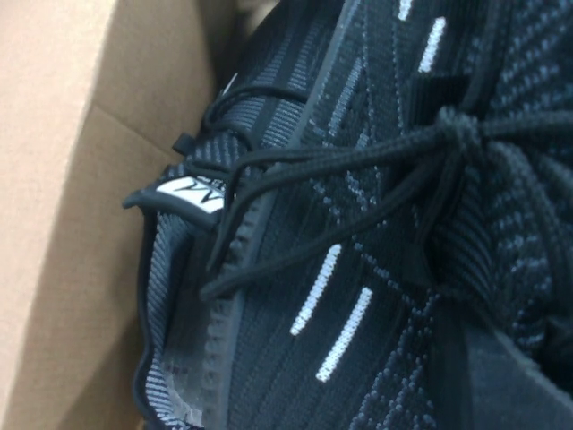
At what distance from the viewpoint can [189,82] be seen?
0.313 metres

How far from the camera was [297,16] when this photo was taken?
0.308 metres

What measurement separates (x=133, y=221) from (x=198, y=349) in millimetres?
78

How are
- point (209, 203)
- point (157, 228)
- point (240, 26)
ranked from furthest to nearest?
point (240, 26) > point (157, 228) > point (209, 203)

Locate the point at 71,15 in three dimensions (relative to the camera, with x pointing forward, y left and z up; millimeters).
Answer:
(255, 99, 98)

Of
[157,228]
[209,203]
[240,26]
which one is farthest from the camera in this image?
[240,26]

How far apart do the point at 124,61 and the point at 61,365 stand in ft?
0.463

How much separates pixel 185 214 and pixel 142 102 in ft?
0.267

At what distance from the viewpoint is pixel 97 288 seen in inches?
10.28

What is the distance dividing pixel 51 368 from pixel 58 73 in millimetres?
133

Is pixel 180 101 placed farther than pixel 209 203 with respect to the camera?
Yes

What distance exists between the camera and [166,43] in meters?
0.283

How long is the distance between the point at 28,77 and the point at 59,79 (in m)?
0.025

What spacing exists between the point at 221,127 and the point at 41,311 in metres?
0.121

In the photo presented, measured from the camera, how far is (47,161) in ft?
0.782

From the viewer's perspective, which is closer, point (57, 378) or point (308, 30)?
point (57, 378)

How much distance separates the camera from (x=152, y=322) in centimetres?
27.1

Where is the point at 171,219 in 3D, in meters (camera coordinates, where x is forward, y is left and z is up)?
(0.271, 0.056, 0.004)

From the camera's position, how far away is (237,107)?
0.946 ft

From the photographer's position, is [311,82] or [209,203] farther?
[311,82]

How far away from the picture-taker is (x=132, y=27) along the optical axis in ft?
0.822

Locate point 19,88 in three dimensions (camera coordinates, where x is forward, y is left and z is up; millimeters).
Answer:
(263, 127, 67)

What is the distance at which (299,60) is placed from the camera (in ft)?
0.971
